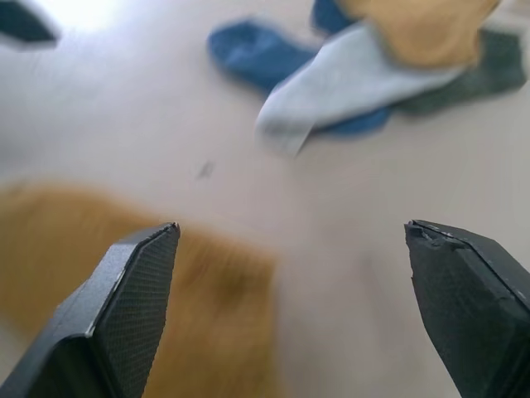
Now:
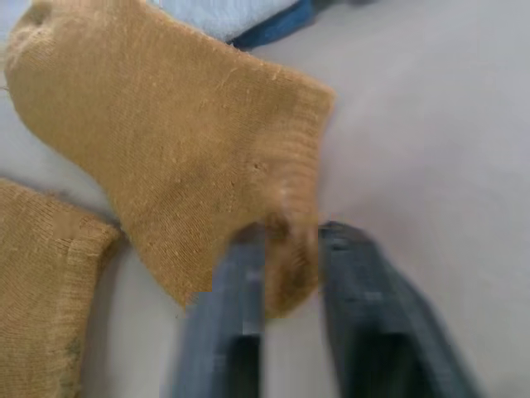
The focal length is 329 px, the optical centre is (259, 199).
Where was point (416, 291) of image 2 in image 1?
on the gripper
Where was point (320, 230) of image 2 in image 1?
on the gripper
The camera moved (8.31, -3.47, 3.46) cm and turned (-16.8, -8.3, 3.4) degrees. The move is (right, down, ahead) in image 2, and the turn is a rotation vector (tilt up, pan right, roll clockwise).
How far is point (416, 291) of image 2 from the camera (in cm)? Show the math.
Match in image 1: it moves with the camera, so can't triangulate
Depth ≈ 6.5 cm
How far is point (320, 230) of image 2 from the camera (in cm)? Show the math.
Match in image 1: it moves with the camera, so can't triangulate
Depth ≈ 8.6 cm
